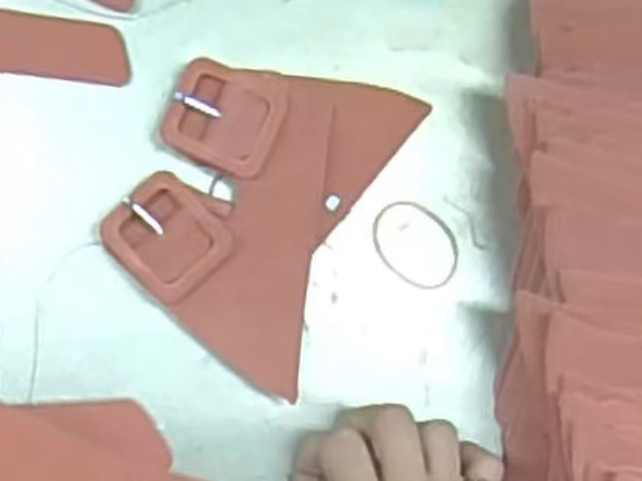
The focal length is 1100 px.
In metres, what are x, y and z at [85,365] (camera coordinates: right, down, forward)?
(-0.114, 0.061, 0.521)

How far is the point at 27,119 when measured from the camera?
20.73 inches

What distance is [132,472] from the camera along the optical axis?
37.6cm

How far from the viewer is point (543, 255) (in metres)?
0.510

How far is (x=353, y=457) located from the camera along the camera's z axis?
49.4 centimetres

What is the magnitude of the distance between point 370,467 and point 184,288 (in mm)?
119

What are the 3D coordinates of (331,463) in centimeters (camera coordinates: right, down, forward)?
(0.4, 10.1, 49.3)

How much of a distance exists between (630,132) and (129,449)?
272mm

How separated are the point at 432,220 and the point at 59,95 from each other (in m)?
0.193

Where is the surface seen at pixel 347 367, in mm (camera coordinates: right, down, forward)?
(12, 63, 543)

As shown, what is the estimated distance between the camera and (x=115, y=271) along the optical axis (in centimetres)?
52.8

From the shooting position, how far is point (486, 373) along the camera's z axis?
55.5 cm

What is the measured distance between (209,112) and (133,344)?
0.385ft

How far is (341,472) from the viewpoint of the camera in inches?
19.34

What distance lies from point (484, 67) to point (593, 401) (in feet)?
0.569

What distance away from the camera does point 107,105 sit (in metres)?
0.532

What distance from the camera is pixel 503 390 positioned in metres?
0.549

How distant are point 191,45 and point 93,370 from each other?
0.542 ft
